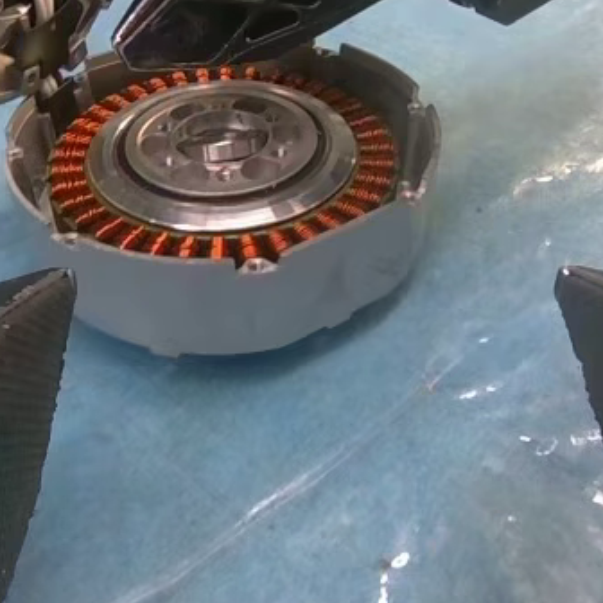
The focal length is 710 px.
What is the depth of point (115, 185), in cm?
15.0
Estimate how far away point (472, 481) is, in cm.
12.6
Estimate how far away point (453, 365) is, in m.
0.147
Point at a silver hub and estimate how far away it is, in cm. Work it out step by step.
Position in the image: (225, 155)
Edges: (88, 157), (354, 157)
Size in the image = 354 − 88 = 266 px
Real size ≈ 5.9 cm
Depth = focal length × real size ÷ size in the image = 710 × 5.9 ÷ 266 = 15.7 cm
